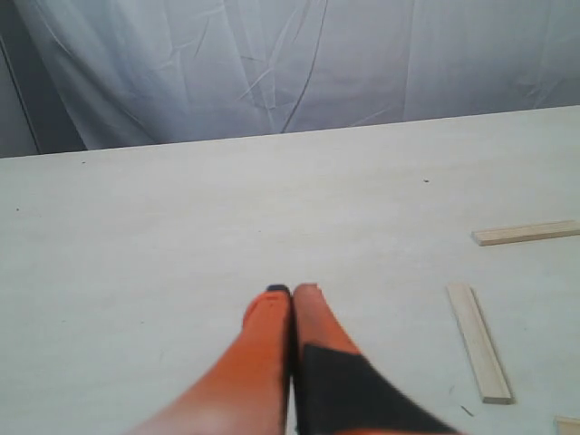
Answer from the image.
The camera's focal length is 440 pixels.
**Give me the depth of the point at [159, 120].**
It's roughly 33.2 in from the lens.

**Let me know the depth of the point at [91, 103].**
Close to 34.0 in.

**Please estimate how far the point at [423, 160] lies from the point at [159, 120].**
Estimated: 19.5 in.

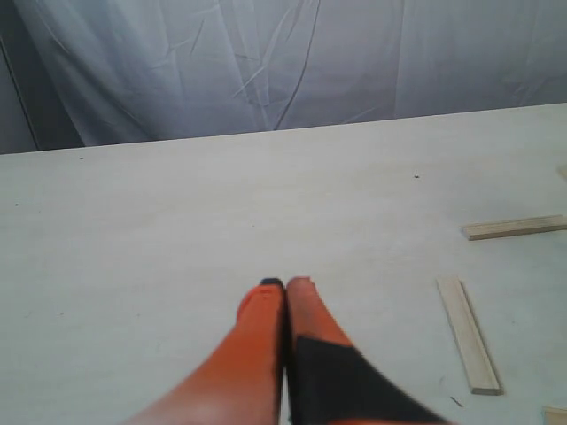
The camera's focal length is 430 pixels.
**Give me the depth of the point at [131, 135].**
It's roughly 35.2 in from the lens.

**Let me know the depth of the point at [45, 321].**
Close to 14.3 in.

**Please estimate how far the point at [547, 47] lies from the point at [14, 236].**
Estimated: 36.5 in.

